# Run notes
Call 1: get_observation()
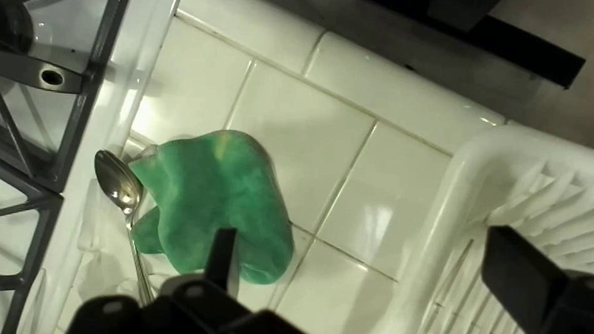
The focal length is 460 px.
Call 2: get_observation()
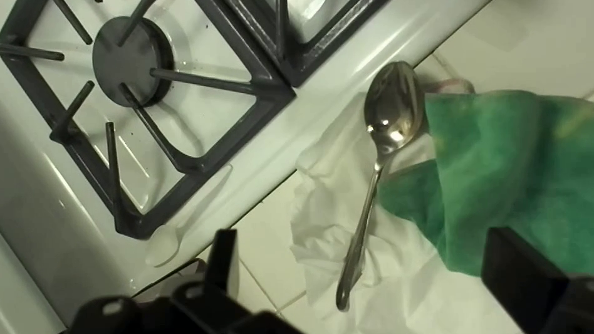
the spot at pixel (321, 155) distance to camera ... 12.9 inches
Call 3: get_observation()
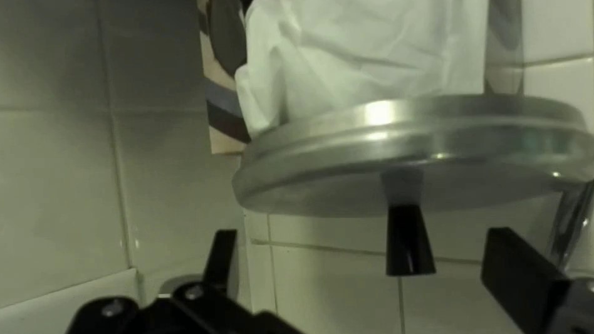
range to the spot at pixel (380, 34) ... 5.5 inches
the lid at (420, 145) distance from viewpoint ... 5.1 inches
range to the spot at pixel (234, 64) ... 7.6 inches
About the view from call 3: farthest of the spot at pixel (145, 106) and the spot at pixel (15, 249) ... the spot at pixel (145, 106)
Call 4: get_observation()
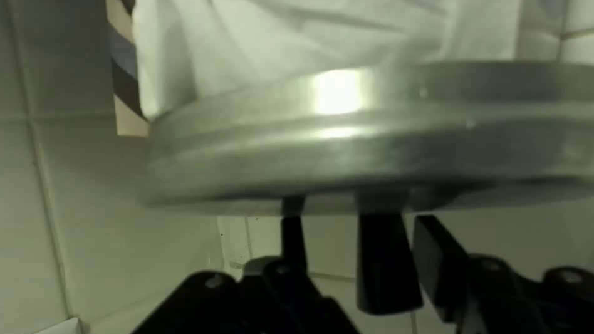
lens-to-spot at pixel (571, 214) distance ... 7.7 inches
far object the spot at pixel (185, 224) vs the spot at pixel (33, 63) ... the spot at pixel (185, 224)
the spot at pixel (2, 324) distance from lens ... 8.1 inches
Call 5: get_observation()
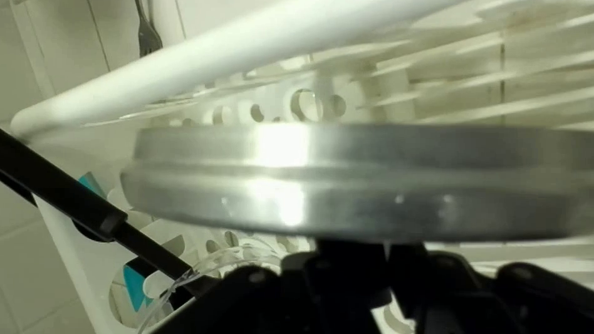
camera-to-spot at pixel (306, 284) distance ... 4.8 inches
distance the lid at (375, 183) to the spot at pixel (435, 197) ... 0.5 inches
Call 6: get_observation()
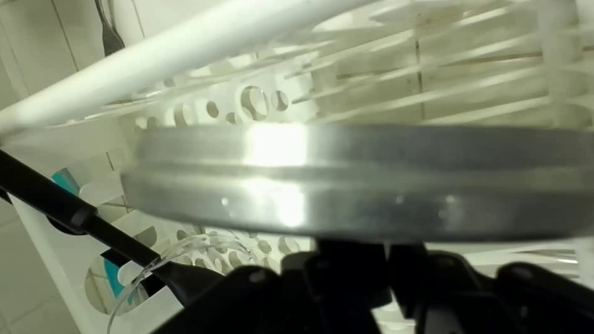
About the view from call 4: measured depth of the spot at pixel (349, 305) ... 10.6 inches
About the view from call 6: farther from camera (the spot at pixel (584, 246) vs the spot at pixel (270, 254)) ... the spot at pixel (270, 254)
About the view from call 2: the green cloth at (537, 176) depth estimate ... 11.0 inches
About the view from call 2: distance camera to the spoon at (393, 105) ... 11.5 inches
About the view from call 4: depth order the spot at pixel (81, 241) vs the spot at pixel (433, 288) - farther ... the spot at pixel (81, 241)
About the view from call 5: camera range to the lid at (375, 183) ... 3.7 inches
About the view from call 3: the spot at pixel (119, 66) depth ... 11.8 inches
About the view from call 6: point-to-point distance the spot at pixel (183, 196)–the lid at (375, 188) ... 1.9 inches
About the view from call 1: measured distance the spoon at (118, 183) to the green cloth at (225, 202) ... 3.8 inches
